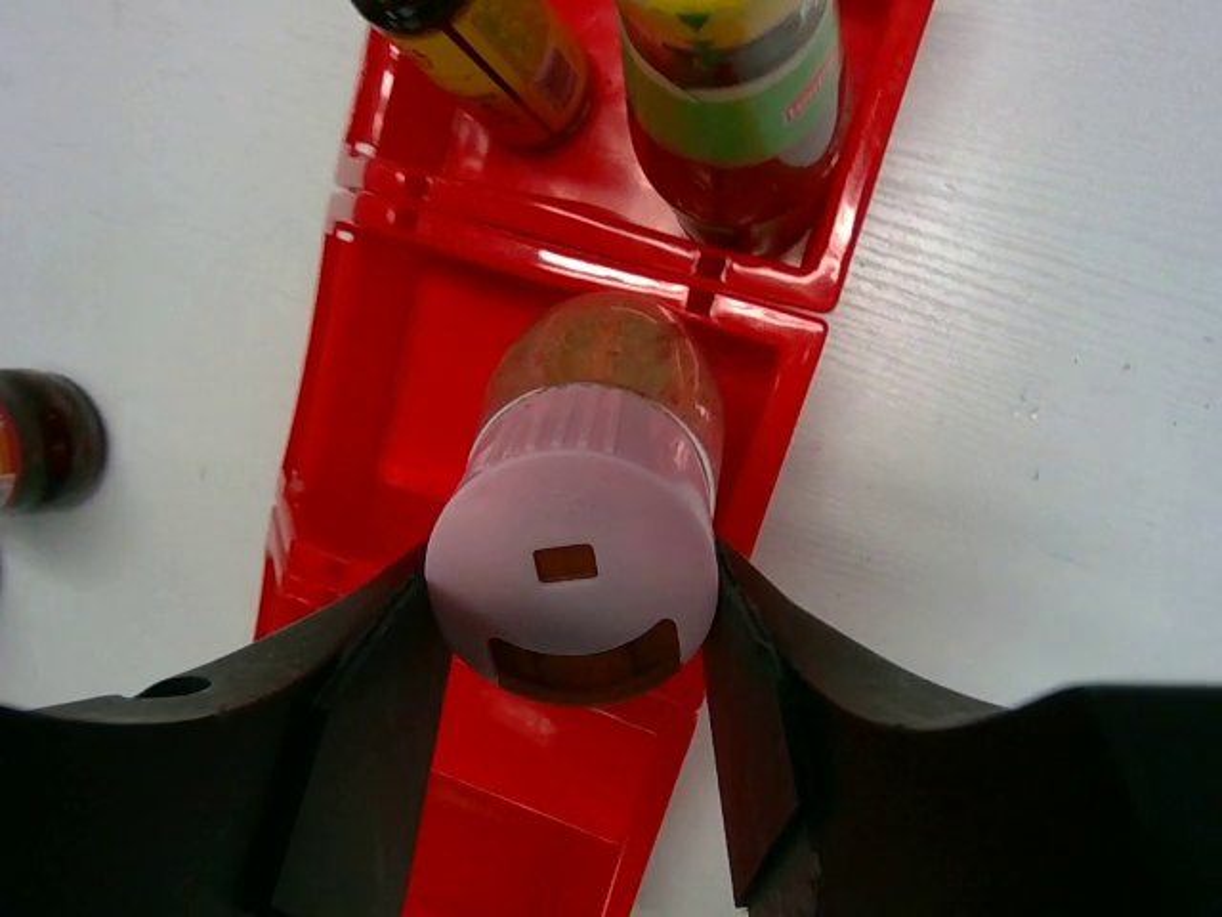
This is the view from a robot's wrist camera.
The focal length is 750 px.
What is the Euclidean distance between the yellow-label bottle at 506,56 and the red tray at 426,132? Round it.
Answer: The distance of the yellow-label bottle at 506,56 from the red tray at 426,132 is about 7cm.
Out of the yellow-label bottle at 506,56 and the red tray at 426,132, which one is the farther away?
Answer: Comparing how far the yellow-label bottle at 506,56 and the red tray at 426,132 are from the camera, the farther is the red tray.
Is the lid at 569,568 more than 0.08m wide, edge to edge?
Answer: No.
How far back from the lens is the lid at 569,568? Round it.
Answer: The z-distance from the camera to the lid at 569,568 is 11cm.
